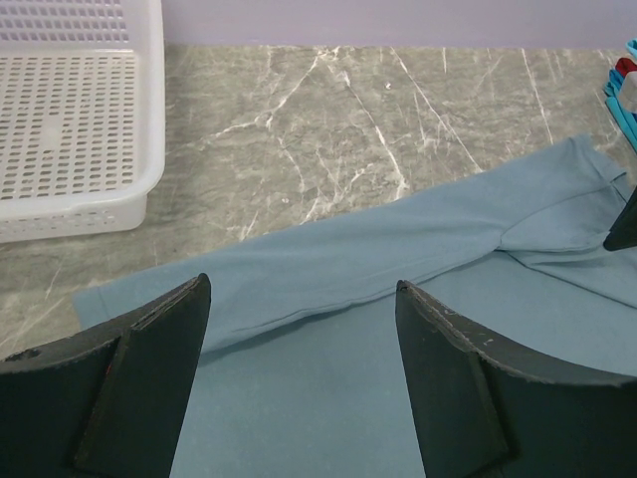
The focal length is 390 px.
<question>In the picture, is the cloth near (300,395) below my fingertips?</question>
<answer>Yes.</answer>
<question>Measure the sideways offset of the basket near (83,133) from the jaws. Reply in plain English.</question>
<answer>Estimate: 25.8 centimetres to the left.</answer>
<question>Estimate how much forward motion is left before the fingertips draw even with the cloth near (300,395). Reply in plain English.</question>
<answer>That'd be 3.0 centimetres.</answer>
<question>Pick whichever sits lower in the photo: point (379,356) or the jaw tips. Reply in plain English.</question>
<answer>In the photo, point (379,356) appears lower than the jaw tips.</answer>
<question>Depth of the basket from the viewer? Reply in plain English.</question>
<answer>Around 42.9 centimetres.</answer>
